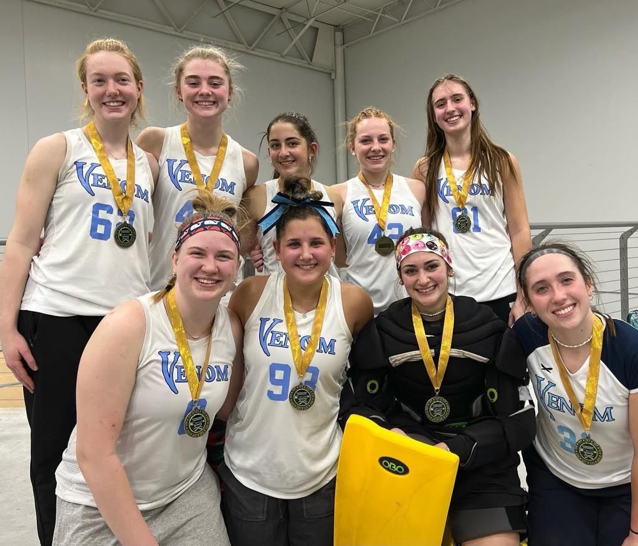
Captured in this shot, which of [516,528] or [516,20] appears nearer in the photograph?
[516,528]

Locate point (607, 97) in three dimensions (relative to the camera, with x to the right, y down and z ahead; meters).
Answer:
(4.21, -2.56, 7.54)

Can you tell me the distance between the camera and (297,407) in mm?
1871

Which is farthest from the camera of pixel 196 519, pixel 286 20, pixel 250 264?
pixel 286 20

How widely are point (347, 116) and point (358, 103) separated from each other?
0.39 meters

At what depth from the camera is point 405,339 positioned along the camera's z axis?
1.97 metres

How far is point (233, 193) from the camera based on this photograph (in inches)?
94.3

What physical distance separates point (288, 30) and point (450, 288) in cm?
965

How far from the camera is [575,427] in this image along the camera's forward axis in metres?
1.88

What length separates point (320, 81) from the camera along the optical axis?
11.4 m

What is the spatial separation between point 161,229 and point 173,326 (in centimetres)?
77

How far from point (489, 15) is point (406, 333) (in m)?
8.74

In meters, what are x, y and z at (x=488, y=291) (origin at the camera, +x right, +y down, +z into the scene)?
(0.80, 0.09, 2.43)

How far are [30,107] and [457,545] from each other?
851 centimetres

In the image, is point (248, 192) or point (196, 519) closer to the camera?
point (196, 519)

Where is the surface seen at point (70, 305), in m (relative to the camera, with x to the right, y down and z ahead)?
(-0.90, 0.12, 1.87)

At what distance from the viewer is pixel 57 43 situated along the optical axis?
26.7ft

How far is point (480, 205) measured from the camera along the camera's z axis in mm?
2502

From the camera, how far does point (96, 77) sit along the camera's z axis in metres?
2.00

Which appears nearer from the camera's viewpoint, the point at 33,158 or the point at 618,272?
the point at 33,158

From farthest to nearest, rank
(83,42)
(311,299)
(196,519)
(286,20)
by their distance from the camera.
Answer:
(286,20)
(83,42)
(311,299)
(196,519)

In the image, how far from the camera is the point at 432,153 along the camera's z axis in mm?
2703

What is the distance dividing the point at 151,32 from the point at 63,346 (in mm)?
8794
